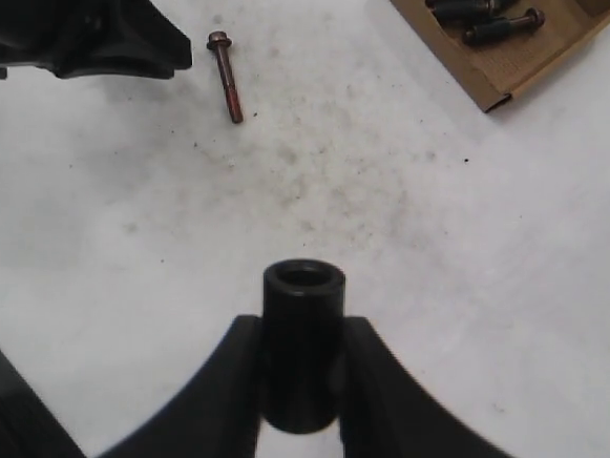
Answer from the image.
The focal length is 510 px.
Work out how far the spot at (x=325, y=58) is from the camera's viewpoint. I need it in millimetres. A rough figure will do.
439
Nearer to camera: the spot at (x=247, y=454), or the spot at (x=150, y=288)?
spot at (x=247, y=454)
Find the depth of the spot at (x=364, y=235). I need it in millimetres. A rough figure will do.
421
Camera distance of the spot at (x=438, y=118) (millimetres)? A rough figure will do.
445
